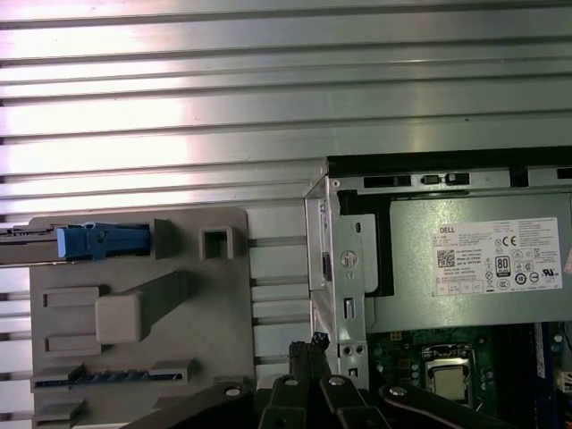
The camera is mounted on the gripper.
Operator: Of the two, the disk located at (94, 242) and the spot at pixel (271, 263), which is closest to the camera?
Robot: The disk located at (94, 242)
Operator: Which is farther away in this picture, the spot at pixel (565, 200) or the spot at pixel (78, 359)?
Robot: The spot at pixel (78, 359)
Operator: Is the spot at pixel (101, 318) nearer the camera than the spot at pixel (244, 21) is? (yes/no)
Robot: Yes
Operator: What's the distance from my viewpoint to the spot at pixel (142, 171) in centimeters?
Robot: 36.1 cm
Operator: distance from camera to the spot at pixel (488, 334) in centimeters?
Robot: 34.6 cm
